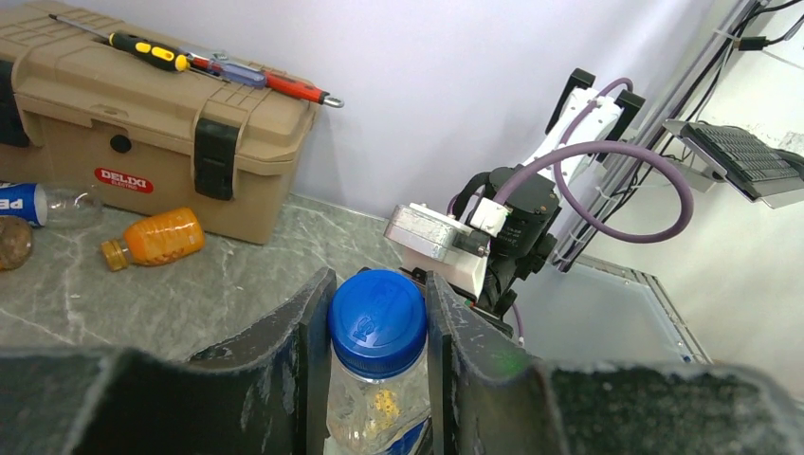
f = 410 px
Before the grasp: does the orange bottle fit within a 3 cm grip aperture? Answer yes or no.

No.

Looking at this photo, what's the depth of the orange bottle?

Looks like 54.1 cm.

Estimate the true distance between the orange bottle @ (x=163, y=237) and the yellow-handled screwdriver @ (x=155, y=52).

Looks like 24.2 cm.

